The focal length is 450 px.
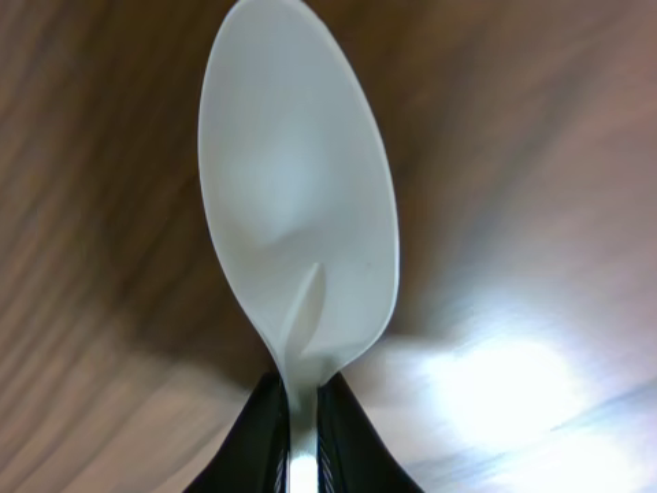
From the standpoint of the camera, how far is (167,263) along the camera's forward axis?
89mm

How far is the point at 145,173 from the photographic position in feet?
0.272

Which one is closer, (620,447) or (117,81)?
(117,81)

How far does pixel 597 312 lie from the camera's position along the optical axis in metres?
0.089

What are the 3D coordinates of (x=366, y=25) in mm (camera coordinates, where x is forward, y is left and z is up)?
(74, -6, 37)

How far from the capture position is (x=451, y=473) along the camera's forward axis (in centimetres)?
10.3

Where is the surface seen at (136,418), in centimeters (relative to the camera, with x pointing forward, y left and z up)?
(10.2, 4.6, -4.1)

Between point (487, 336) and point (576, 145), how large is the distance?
39 millimetres

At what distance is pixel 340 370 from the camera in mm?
94

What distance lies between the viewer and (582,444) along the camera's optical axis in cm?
9.9

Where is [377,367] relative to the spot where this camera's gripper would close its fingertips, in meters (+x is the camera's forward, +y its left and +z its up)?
(0.000, -0.018, 0.009)

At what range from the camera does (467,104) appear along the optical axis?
0.254 feet

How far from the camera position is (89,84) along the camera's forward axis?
7.8 cm

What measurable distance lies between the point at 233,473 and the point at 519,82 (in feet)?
0.243

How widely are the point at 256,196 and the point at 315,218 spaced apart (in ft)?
0.038

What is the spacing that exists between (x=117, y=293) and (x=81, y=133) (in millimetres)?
33

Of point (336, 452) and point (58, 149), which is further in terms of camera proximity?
point (58, 149)

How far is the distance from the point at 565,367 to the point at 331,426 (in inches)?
2.11

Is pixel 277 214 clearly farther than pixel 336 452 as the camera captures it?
Yes

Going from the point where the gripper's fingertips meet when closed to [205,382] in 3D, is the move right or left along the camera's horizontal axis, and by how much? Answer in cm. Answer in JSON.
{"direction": "left", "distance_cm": 2.0}

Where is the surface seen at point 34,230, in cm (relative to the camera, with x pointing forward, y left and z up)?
(8.7, 6.1, 0.3)

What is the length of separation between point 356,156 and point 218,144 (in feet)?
0.082

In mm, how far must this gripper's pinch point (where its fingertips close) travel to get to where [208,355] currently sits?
21

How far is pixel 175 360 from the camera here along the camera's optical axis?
96 mm
